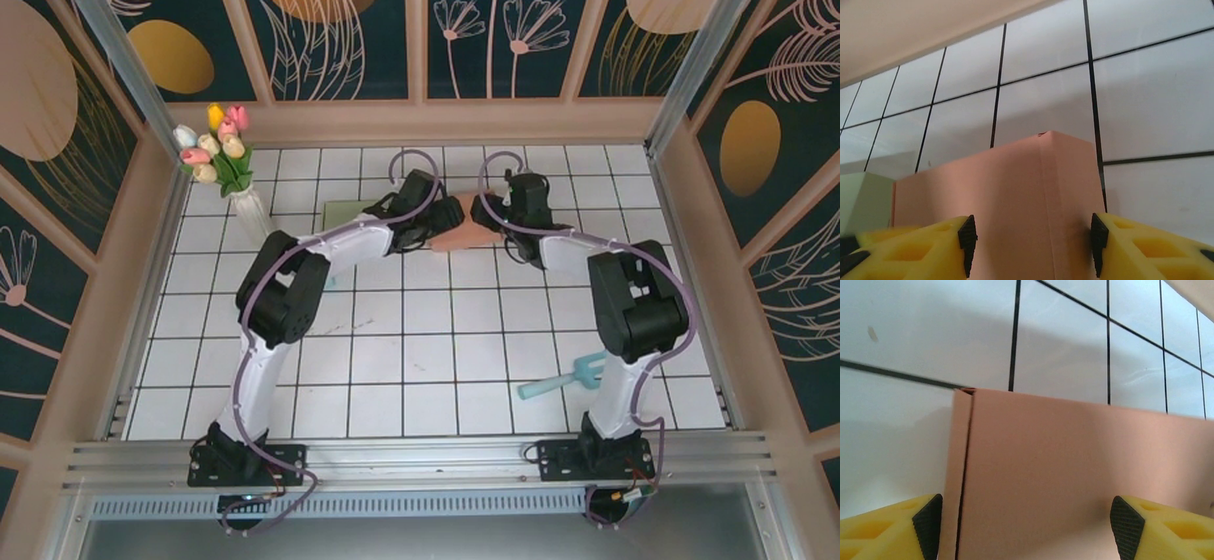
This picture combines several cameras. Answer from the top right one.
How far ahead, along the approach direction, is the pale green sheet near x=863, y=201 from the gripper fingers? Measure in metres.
0.107
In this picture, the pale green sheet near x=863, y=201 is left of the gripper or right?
left
